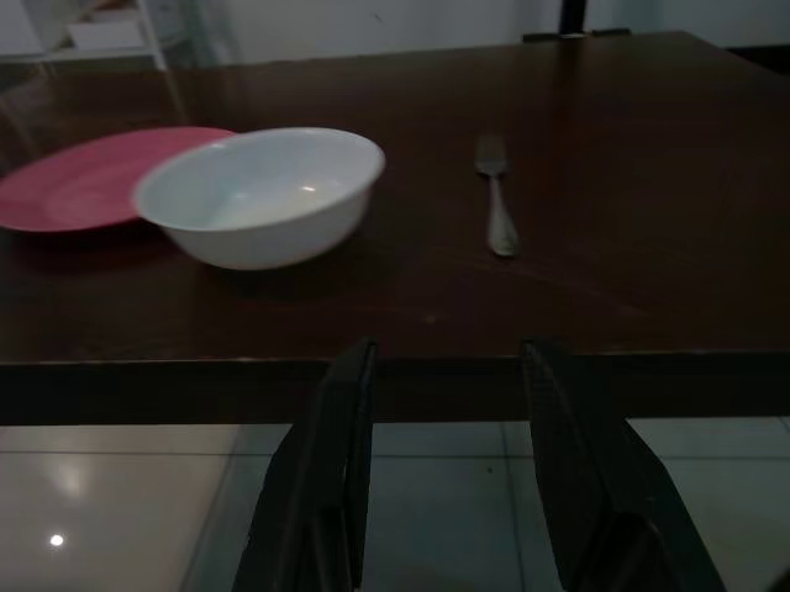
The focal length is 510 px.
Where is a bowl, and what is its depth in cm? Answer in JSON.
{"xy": [258, 193], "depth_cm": 36.2}
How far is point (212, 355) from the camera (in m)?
0.25
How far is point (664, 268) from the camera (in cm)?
28.9
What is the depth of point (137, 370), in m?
0.26
